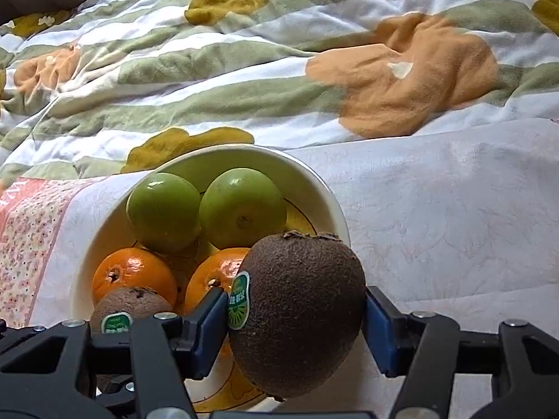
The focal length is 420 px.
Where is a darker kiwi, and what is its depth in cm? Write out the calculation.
Pixel: (305, 293)
Endpoints: (247, 306), (360, 326)
Size in pixels = sqrt((360 - 247)^2 + (326 - 306)^2) = 115 px
True size: about 3.6 cm
Depth = focal length * true size / size in pixels = 420 * 3.6 / 115 = 13.1 cm
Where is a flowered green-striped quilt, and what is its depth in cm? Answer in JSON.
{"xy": [450, 9], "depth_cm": 59.9}
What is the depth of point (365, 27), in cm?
65.9
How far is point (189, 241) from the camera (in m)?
0.283
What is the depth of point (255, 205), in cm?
24.4
